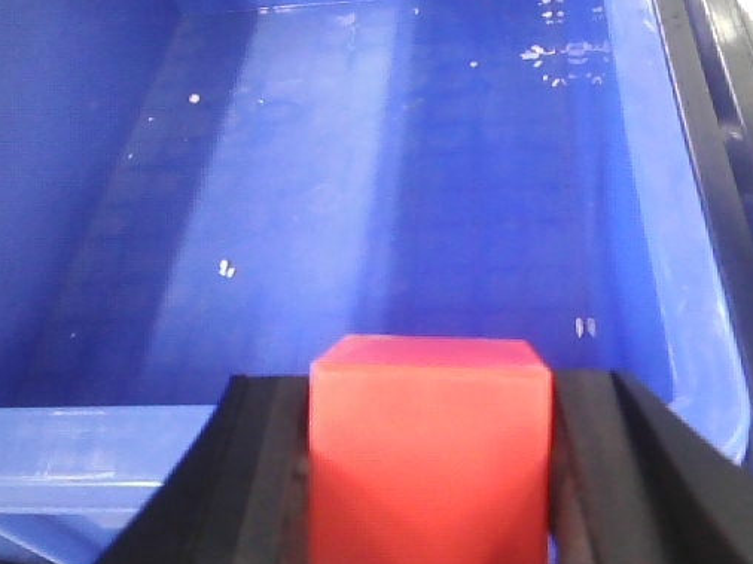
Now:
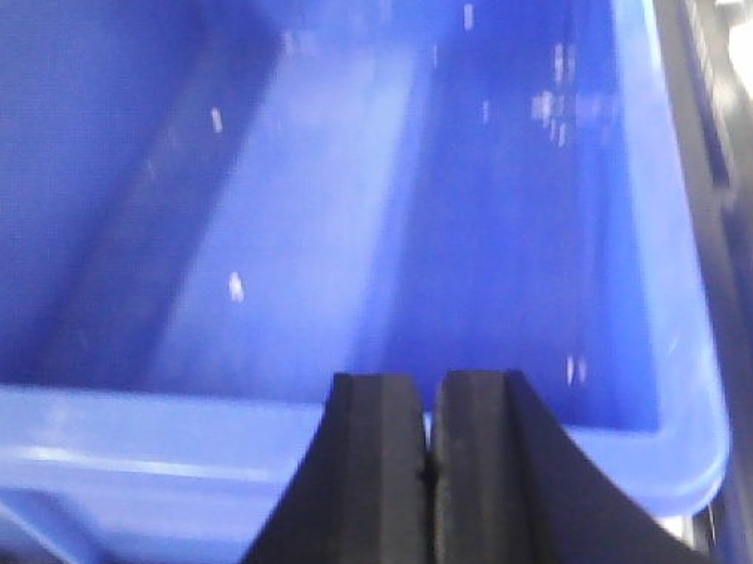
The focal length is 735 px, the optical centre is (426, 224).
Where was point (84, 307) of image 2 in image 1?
[73, 306]
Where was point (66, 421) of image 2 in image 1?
[31, 439]
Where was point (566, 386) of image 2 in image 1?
[576, 346]
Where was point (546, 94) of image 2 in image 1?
[535, 38]
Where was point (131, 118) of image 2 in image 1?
[104, 105]
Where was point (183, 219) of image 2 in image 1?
[168, 206]
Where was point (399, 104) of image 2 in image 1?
[382, 67]
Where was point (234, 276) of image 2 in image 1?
[223, 261]
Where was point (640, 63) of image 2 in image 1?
out of view
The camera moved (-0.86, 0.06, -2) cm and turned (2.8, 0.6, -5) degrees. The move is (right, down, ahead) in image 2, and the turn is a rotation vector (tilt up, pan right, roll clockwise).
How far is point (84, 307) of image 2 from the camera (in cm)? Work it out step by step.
Same point in image 1: (73, 306)
Lens distortion: small
With the camera's turn undone = (73, 306) rotated by (-2.8, -0.6, 5) degrees = (54, 311)
Shift in x = 54 - 84 = -30 px
Pixels from centre = 54 - 426 = -372 px
Depth = (focal length · move right - pixels from centre · move ahead) / shift = (735 · (-0.86) - (-372) · (-2)) / (-30) = (-632.1 - 744) / (-30) = -1376.1 / (-30) = 45.9 cm
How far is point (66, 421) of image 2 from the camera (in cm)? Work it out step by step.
Same point in image 1: (31, 439)
Lens distortion: small
With the camera's turn undone = (31, 439) rotated by (-2.8, -0.6, 5) degrees = (-4, 443)
Shift in x = -4 - 66 = -70 px
Pixels from centre = -4 - 426 = -430 px
Depth = (focal length · move right - pixels from centre · move ahead) / shift = (735 · (-0.86) - (-430) · (-2)) / (-70) = (-632.1 - 860) / (-70) = -1492.1 / (-70) = 21.3 cm
